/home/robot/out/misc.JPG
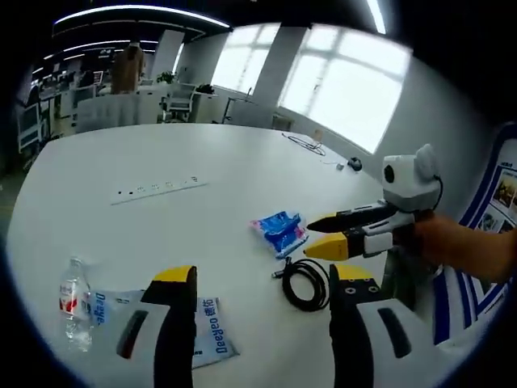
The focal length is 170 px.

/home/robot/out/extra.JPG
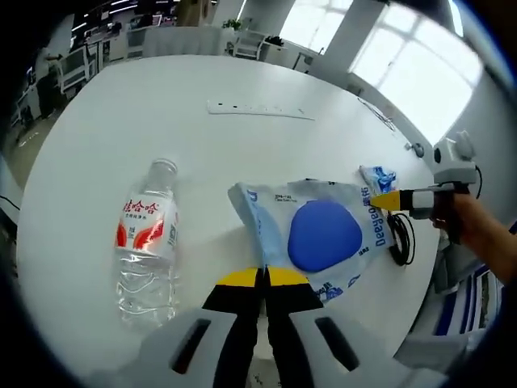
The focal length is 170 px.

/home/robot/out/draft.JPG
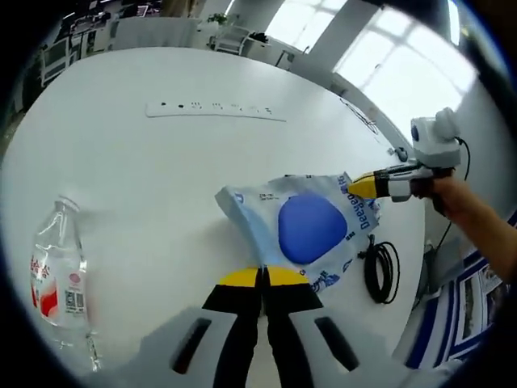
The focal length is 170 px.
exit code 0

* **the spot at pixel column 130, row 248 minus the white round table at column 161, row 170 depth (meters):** -0.06
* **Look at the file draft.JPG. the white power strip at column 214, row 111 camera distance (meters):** 0.27
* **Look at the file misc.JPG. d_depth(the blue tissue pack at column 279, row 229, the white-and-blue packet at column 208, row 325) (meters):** 0.21
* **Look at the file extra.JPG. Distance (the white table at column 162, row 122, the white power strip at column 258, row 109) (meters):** 0.22
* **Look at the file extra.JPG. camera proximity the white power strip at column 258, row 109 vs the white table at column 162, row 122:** white table
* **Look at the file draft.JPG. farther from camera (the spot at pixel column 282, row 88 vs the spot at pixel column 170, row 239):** spot at pixel column 282, row 88
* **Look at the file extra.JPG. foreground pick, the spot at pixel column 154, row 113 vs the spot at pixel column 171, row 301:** spot at pixel column 171, row 301
